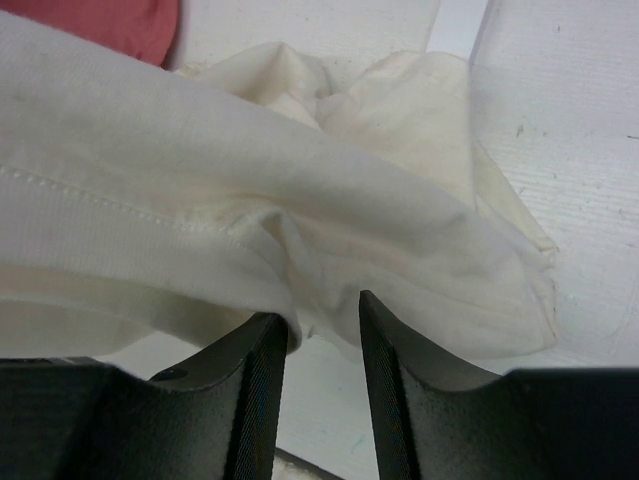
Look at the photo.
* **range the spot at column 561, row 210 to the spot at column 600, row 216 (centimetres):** 2.1
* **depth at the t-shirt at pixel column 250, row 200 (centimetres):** 14.3
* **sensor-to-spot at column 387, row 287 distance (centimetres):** 20.6
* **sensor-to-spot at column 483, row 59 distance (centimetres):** 25.7
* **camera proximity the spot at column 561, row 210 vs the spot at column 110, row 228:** spot at column 110, row 228
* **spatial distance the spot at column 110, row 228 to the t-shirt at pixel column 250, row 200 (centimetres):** 4.7
